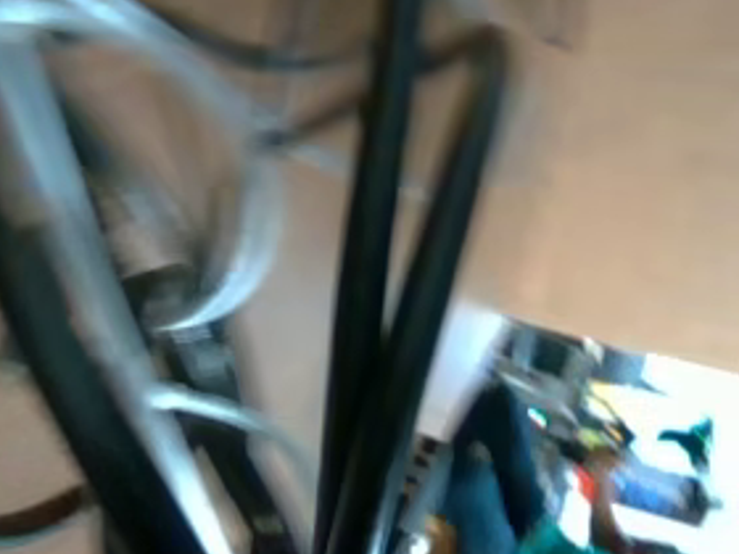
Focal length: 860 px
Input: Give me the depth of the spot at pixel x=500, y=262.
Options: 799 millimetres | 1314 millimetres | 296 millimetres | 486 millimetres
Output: 799 millimetres
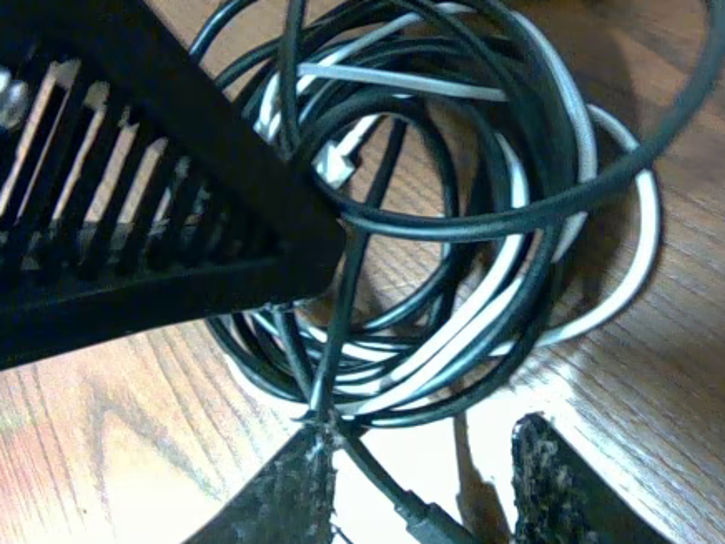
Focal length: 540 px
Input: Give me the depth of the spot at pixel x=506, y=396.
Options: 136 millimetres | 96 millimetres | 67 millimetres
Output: 136 millimetres
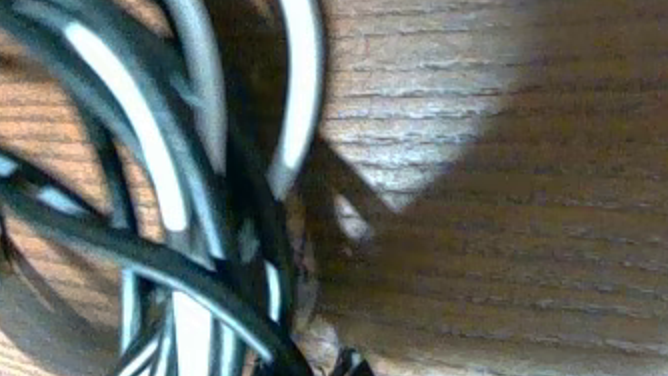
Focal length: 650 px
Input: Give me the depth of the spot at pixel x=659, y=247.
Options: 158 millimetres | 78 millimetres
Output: 78 millimetres
